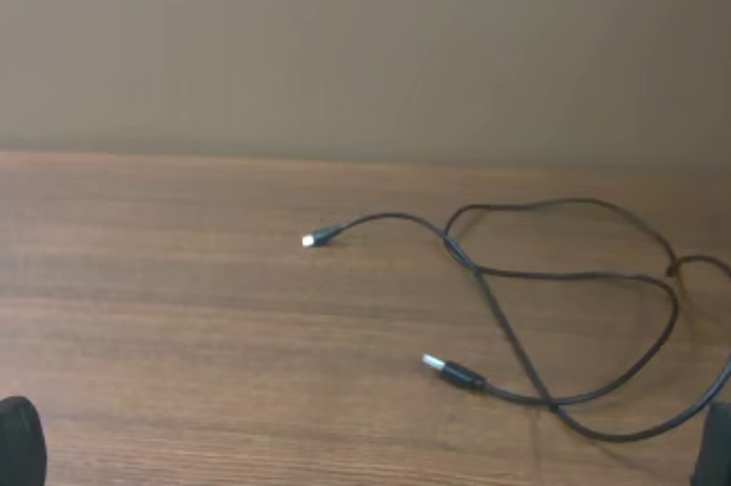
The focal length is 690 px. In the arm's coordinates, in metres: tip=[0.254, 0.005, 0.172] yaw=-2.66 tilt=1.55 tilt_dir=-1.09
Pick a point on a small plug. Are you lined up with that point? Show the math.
Small plug: pixel (457, 374)
Going straight down, the gripper lands: below the image
Offset right in the image ~ 0.042 m
Offset up in the image ~ 0.224 m
Image right, in the arm's axes = (cos(yaw), sin(yaw)) = (cos(-2.66), sin(-2.66)) = (-0.886, -0.463)
Image up, in the arm's axes = (-sin(yaw), cos(yaw)) = (0.463, -0.886)
Move = offset right * image right + offset up * image up = 0.042 * (-0.886, -0.463) + 0.224 * (0.463, -0.886) = (0.067, -0.218) m
Goal = tip + move = (0.254, 0.005) + (0.067, -0.218) = (0.321, -0.213) m
Length of the move = sqrt(0.067**2 + (-0.218)**2) = 0.228 m
Lined up (within 0.02 m)? 0.228 >= 0.02, so no
